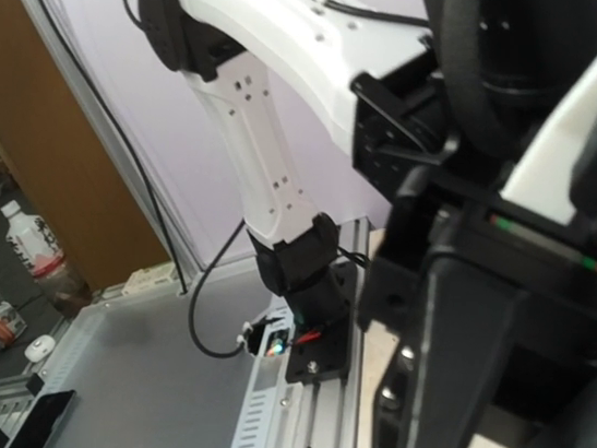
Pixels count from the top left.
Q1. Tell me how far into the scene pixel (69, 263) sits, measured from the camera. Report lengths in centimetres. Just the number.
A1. 96.8

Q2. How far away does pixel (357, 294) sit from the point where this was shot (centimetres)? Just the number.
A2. 66.9

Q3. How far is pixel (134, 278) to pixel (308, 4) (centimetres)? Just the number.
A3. 78.0

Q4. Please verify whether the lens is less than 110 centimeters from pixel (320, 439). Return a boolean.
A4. True

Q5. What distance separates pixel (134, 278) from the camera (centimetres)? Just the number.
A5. 97.2

